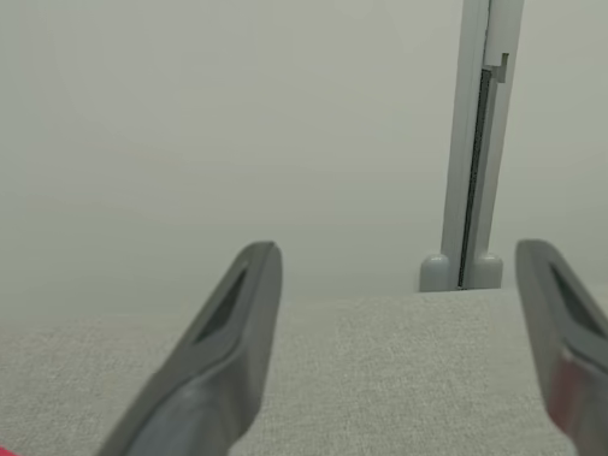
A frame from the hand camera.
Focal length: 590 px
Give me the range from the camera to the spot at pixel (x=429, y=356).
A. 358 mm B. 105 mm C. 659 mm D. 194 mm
A
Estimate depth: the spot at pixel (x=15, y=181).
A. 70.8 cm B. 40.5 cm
A
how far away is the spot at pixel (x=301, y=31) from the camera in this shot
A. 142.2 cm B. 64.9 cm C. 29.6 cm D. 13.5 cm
B
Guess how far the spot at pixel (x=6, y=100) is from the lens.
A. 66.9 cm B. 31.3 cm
A
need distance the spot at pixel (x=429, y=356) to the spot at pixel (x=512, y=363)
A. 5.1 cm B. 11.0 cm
A
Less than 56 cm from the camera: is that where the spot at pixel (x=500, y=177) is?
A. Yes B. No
B
